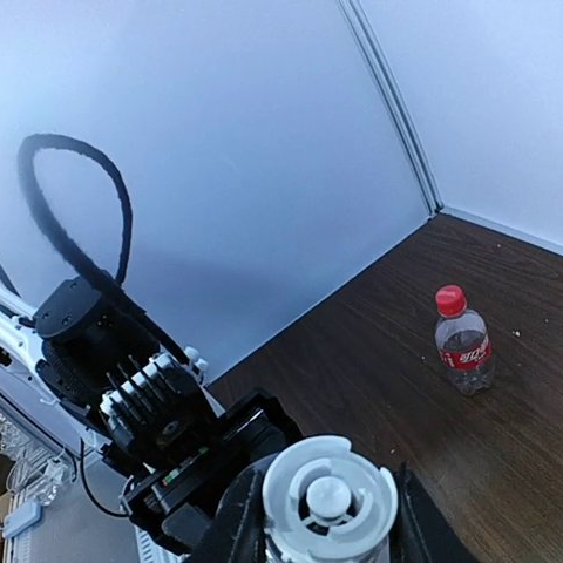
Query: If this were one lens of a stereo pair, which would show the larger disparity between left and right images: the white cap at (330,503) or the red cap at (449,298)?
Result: The white cap
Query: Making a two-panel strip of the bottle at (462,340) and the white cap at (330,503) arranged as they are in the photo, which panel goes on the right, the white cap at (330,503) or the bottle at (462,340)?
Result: The bottle
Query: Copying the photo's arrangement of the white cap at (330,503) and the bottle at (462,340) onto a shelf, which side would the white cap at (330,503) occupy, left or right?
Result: Left
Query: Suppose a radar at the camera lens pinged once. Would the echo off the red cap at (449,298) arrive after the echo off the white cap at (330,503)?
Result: Yes
